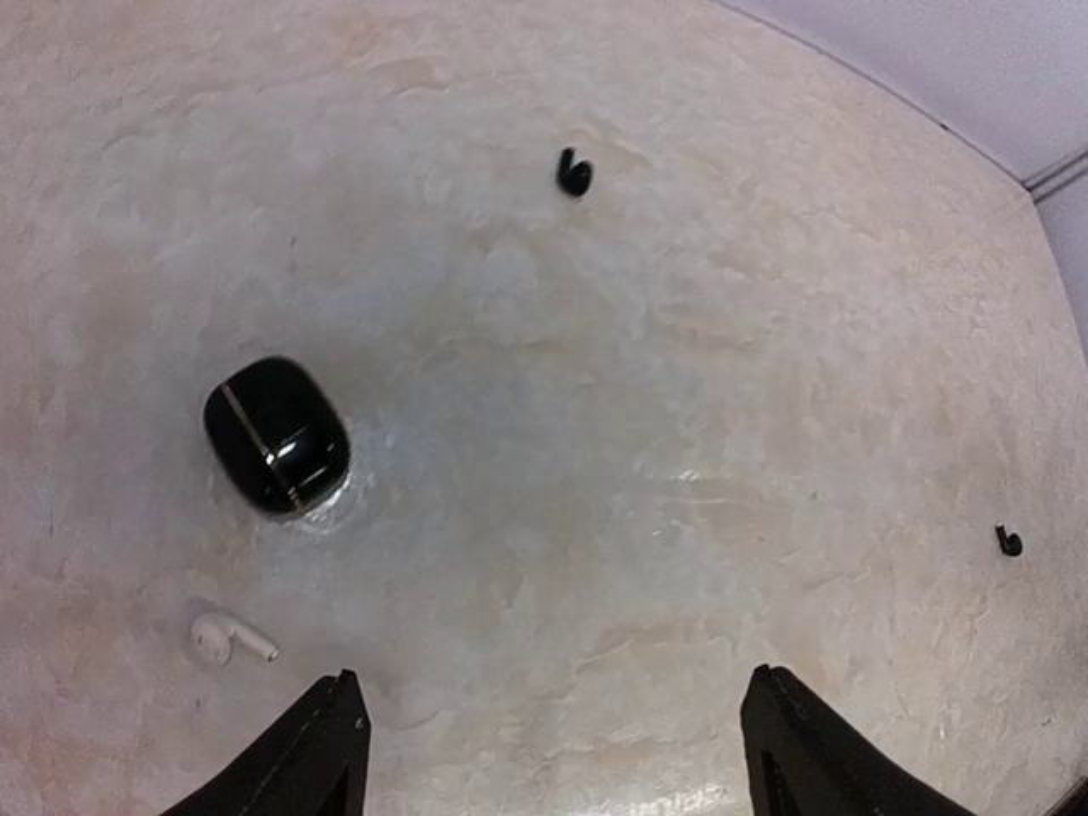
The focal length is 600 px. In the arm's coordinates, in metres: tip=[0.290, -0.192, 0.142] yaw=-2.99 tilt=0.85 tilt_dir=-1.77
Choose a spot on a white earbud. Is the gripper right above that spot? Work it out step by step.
White earbud: at (216, 629)
Where the gripper would land: (425, 653)
Error right in the image ≈ -0.078 m
Error up in the image ≈ 0.005 m
Image right, in the arm's axes = (cos(yaw), sin(yaw)) = (cos(-2.99), sin(-2.99)) = (-0.989, -0.151)
Image up, in the arm's axes = (-sin(yaw), cos(yaw)) = (0.151, -0.989)
Move = error right × image right + error up × image up = -0.078 × (-0.989, -0.151) + 0.005 × (0.151, -0.989) = (0.078, 0.007) m
Goal = tip + move = (0.290, -0.192) + (0.078, 0.007) = (0.368, -0.185) m
Distance to move = √(0.078² + 0.007²) = 0.078 m
Lined up (within 0.02 m)? 0.078 ≥ 0.02, so no
